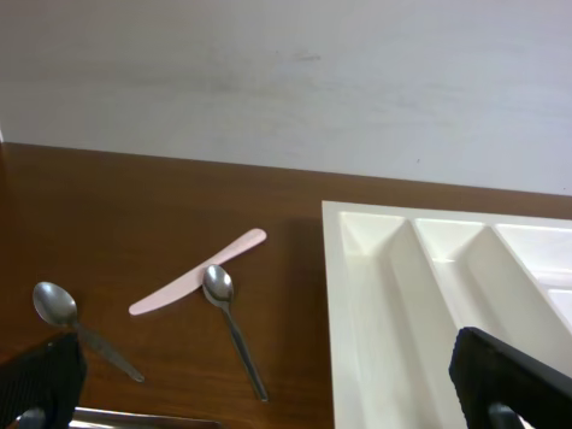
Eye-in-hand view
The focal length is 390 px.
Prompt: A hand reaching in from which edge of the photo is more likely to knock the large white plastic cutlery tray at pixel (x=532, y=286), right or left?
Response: right

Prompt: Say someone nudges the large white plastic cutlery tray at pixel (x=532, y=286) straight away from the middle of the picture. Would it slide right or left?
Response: right

